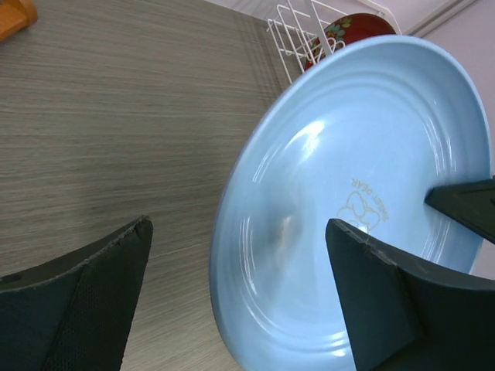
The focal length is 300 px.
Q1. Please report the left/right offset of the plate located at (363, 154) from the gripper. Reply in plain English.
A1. Just about 7.1 cm to the right.

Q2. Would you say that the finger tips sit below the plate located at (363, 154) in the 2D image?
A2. Yes.

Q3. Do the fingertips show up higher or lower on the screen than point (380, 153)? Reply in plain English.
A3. The fingertips are lower in the image.

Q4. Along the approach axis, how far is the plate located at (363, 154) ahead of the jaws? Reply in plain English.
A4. 4.4 cm from the fingertips.

